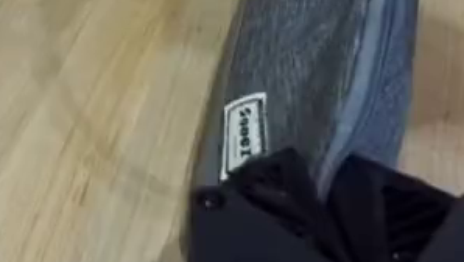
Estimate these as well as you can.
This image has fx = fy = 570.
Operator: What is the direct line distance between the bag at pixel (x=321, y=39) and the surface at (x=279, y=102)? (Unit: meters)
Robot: 0.029m
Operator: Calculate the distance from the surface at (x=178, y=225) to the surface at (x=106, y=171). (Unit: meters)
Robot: 0.040m
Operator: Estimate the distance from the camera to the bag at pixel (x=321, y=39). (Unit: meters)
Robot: 0.223m
